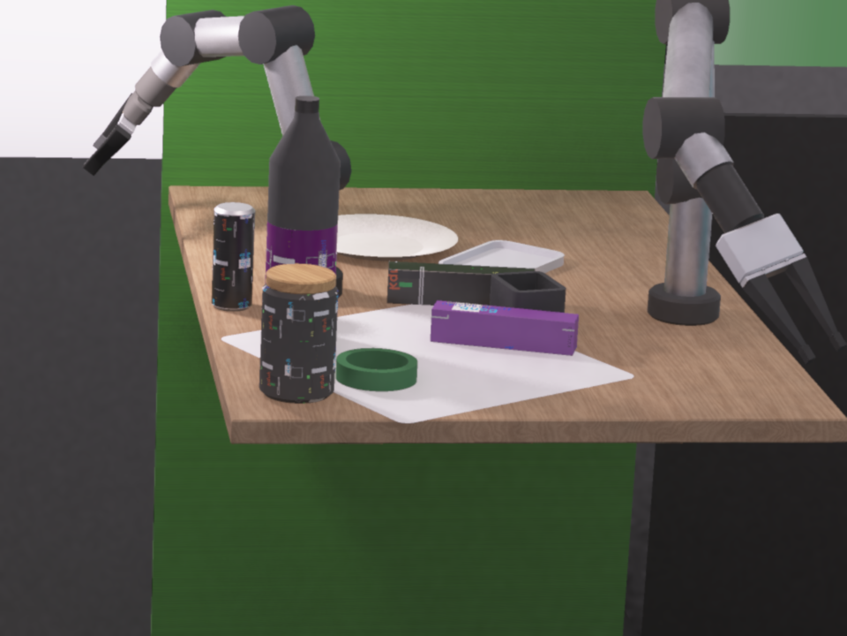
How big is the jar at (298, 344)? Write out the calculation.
Real size ≈ 16.4 cm
Opposite edges: (296, 403), (301, 264)
Size in pixels = √((301 - 296)² + (403 - 264)²) = 139 px
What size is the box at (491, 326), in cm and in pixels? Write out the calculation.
Real size ≈ 18.7 cm
Opposite edges: (430, 320), (577, 335)
Size in pixels = √((577 - 430)² + (335 - 320)²) = 148 px
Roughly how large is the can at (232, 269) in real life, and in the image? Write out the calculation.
Real size ≈ 14.1 cm
Opposite edges: (231, 311), (234, 202)
Size in pixels = √((234 - 231)² + (311 - 202)²) = 109 px
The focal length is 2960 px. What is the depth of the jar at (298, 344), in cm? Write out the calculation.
Depth = focal length · real size / size in pixels = 2960 · 16.4 / 139 = 349.2 cm
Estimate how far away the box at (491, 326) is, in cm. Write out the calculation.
Depth = focal length · real size / size in pixels = 2960 · 18.7 / 148 = 374.0 cm
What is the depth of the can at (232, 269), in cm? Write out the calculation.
Depth = focal length · real size / size in pixels = 2960 · 14.1 / 109 = 382.9 cm
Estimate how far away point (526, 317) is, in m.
3.722
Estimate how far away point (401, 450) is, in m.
4.629
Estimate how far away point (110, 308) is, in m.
6.832
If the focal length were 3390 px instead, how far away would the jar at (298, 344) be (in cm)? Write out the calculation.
Depth = focal length · real size / size in pixels = 3390 · 16.4 / 139 = 400.0 cm
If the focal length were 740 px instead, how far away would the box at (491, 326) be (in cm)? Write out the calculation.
Depth = focal length · real size / size in pixels = 740 · 18.7 / 148 = 93.5 cm
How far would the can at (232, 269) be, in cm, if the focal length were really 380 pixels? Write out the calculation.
Depth = focal length · real size / size in pixels = 380 · 14.1 / 109 = 49.2 cm
